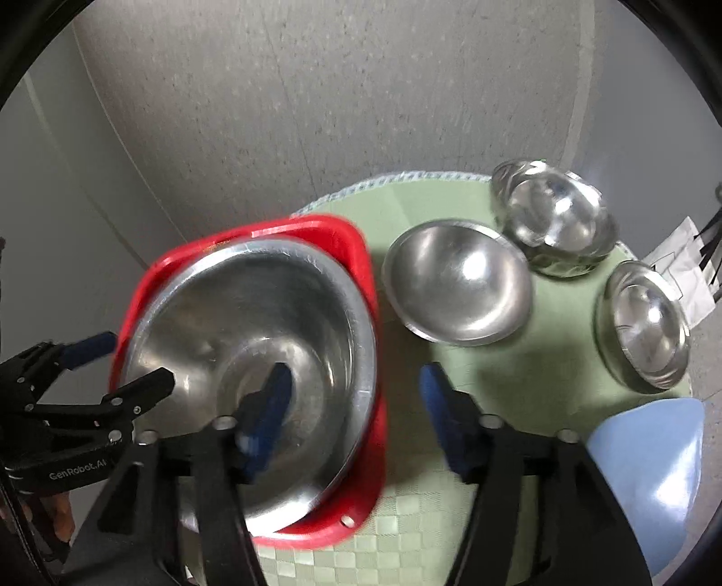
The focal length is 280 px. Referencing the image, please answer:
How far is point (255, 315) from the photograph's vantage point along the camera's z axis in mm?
217

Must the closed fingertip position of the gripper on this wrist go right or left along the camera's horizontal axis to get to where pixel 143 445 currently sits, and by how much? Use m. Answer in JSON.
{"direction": "left", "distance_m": 0.066}

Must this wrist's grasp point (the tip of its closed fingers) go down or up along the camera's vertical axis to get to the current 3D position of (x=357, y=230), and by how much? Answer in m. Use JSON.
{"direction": "up", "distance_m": 0.084}

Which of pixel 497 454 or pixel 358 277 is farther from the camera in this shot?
pixel 358 277

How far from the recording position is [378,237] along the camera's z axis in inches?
11.25

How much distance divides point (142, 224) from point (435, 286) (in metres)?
1.248

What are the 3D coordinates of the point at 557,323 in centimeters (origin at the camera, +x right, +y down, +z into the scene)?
(17.9, 2.2, 19.9)

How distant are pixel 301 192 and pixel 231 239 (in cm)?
94.2

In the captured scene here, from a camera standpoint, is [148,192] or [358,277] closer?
[358,277]

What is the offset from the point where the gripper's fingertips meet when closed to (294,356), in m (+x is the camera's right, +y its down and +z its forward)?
(-0.050, 0.009, 0.085)

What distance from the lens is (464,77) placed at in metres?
0.679

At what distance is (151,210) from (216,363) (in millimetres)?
1177

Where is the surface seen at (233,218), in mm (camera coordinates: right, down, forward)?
(-558, -363, 1136)

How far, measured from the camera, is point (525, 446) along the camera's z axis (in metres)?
0.064

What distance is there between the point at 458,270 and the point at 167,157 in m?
1.165

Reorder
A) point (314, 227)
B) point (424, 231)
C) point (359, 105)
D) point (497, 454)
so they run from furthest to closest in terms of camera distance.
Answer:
1. point (359, 105)
2. point (424, 231)
3. point (314, 227)
4. point (497, 454)

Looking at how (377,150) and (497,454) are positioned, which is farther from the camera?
(377,150)

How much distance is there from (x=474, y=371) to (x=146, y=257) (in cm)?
128.6

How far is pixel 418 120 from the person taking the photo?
0.836m

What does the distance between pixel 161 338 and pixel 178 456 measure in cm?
16.3

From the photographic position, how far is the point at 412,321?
188mm

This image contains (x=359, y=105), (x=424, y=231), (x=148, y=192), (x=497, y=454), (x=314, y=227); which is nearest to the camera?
(x=497, y=454)

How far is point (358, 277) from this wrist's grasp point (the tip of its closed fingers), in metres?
0.063

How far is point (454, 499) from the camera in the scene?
0.141 metres

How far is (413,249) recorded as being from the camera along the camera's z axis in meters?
0.227

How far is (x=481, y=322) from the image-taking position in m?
0.204

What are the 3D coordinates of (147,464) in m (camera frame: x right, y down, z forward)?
(-0.058, 0.046, 0.050)
